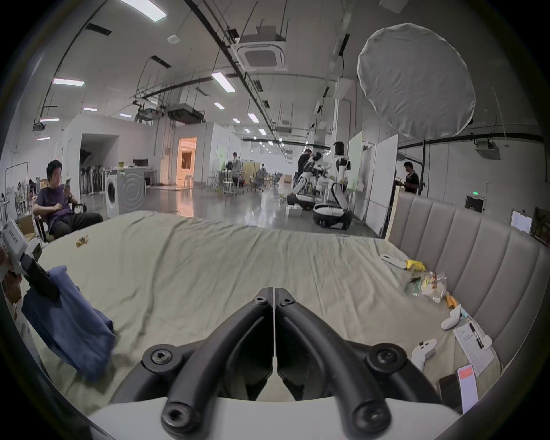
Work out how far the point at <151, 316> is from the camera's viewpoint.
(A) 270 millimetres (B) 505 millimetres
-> (A)
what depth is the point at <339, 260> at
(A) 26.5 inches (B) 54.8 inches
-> (A)
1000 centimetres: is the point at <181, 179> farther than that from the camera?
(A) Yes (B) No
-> (B)
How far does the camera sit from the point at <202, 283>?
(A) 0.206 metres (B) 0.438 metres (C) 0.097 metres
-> (B)
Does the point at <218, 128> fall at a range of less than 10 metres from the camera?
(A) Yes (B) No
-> (A)
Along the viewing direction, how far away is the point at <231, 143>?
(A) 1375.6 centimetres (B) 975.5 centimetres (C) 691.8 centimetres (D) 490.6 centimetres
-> (C)
